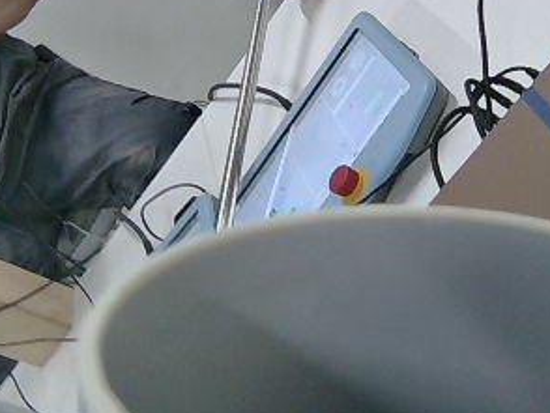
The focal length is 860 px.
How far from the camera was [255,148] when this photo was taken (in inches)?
40.92

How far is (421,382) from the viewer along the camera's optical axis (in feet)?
0.498

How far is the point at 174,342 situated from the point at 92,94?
4.752ft

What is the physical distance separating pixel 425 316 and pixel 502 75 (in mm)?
539

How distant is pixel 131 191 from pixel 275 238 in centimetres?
132.5

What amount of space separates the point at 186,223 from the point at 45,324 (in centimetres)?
37.7

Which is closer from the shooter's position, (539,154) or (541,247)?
(541,247)

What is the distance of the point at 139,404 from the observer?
0.419 ft

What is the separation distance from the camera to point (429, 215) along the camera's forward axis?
14.2 centimetres

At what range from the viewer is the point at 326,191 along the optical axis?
84.6 centimetres

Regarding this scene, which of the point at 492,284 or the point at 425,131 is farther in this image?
the point at 425,131

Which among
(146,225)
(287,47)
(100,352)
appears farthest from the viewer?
(146,225)

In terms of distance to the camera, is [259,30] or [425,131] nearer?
[425,131]

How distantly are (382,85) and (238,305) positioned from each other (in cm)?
71.5

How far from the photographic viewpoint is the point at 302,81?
1.058 metres

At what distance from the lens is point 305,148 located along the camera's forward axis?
0.915 meters

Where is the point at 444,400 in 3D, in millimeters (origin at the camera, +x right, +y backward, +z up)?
(29, -152, -33)

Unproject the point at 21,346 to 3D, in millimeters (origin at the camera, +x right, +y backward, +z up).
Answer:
(-378, -1346, -208)

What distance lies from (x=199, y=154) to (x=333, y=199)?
45.1 cm

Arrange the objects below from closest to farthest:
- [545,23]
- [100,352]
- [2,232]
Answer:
[100,352]
[545,23]
[2,232]

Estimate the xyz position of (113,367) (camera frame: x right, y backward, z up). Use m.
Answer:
(-0.022, -0.120, -0.021)

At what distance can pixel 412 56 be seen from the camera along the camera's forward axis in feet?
2.654

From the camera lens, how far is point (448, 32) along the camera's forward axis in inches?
32.88
